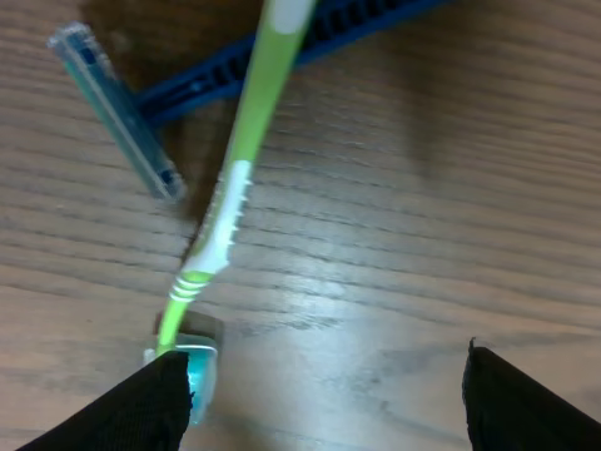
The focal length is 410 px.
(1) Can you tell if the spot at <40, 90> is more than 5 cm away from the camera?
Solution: Yes.
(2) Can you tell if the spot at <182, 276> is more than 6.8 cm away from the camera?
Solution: Yes.
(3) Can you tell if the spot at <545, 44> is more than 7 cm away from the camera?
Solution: Yes.
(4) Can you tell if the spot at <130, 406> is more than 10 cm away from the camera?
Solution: No.
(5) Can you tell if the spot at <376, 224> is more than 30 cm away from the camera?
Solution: No.
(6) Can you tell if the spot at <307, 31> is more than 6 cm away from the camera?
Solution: Yes.
